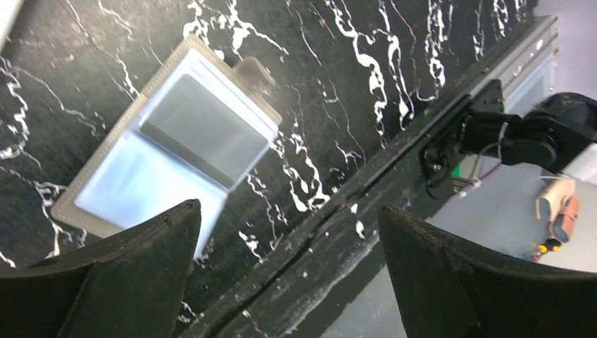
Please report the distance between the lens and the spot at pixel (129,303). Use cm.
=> 8.5
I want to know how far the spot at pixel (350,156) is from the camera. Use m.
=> 0.345
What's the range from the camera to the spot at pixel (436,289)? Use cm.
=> 9.0
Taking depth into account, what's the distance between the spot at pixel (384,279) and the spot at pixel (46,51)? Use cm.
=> 43.9
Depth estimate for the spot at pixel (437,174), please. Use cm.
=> 43.5
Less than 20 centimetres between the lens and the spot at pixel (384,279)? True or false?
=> False
